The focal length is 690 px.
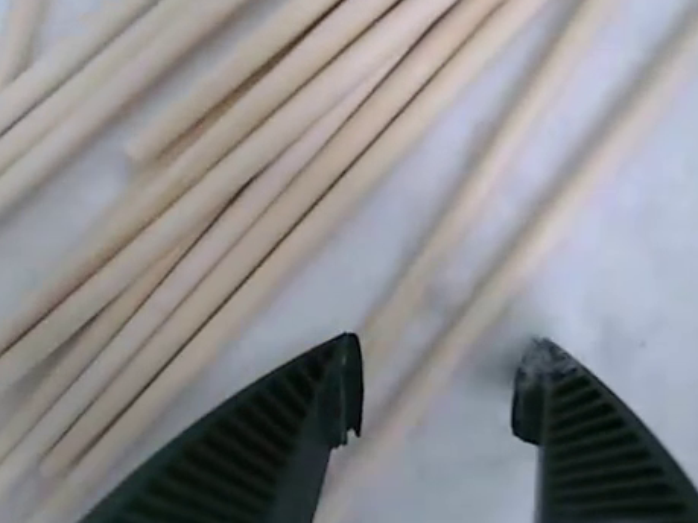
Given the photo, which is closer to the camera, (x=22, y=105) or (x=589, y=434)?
(x=589, y=434)

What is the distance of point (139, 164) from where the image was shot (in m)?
0.16

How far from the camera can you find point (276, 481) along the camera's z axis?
96 millimetres

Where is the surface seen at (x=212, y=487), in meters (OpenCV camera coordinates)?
(-0.018, 0.030, 0.094)

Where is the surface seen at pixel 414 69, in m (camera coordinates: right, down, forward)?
(0.014, -0.041, 0.147)

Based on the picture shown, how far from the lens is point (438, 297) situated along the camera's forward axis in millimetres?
159

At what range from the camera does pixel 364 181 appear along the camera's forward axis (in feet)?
0.50

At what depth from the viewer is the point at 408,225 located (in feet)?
0.51

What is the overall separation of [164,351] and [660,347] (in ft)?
0.37

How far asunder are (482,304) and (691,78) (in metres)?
0.06

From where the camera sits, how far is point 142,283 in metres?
0.17

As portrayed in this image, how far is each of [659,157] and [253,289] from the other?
0.09 meters

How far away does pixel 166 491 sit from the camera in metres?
0.09

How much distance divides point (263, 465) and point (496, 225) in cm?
7.9

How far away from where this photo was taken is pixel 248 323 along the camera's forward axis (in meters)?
0.17

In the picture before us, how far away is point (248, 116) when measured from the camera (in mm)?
152

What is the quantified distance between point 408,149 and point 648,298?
6.1cm

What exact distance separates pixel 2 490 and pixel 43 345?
0.04 meters

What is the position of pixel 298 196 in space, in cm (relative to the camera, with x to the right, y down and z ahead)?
(-1.1, -1.5, 15.6)

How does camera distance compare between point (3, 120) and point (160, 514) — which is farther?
point (3, 120)

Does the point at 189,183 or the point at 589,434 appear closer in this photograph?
the point at 589,434
